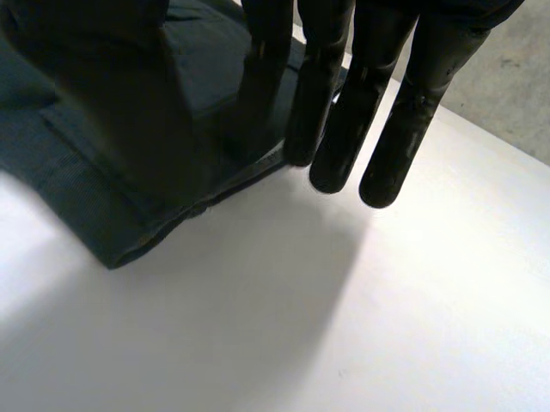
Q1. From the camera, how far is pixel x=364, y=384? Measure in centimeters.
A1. 26.6

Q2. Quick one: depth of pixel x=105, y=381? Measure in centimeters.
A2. 22.1

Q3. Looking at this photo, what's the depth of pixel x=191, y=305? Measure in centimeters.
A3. 26.4

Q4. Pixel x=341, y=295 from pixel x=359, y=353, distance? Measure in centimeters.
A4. 5.0

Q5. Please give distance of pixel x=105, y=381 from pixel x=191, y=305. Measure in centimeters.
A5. 7.4

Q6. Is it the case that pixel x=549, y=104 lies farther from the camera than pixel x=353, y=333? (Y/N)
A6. Y

